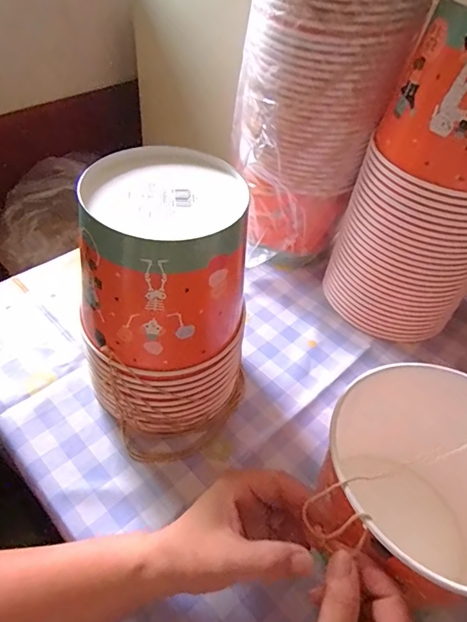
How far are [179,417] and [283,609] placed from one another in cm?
18.3

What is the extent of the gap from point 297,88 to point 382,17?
0.09 m

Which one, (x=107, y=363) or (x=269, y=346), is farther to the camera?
(x=269, y=346)

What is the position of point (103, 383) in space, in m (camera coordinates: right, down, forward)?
(-0.123, 0.069, 0.406)

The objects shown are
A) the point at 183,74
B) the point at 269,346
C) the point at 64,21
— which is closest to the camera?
the point at 269,346

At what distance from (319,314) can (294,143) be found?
219mm

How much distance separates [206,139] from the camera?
1236 mm

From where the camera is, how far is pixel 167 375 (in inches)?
15.30

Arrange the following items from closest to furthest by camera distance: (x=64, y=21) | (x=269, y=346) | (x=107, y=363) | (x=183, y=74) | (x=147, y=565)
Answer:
(x=147, y=565) → (x=107, y=363) → (x=269, y=346) → (x=64, y=21) → (x=183, y=74)

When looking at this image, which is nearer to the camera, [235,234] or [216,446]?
[235,234]

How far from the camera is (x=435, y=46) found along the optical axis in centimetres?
41.4

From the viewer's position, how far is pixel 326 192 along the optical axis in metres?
0.56

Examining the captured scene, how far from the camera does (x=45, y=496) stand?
0.39 m

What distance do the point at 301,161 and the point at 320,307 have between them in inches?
7.64

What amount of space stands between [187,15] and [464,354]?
3.016 feet

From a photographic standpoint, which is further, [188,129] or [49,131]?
[188,129]

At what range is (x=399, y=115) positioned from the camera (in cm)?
45.7

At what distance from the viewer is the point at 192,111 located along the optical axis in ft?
3.87

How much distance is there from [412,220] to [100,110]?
0.92 meters

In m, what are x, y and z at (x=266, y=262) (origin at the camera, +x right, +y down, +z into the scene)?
(0.046, -0.069, 0.650)

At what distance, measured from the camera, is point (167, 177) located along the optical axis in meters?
0.37

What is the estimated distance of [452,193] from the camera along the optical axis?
0.46 metres

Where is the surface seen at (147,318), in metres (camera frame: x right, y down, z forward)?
(-0.068, 0.006, 0.344)
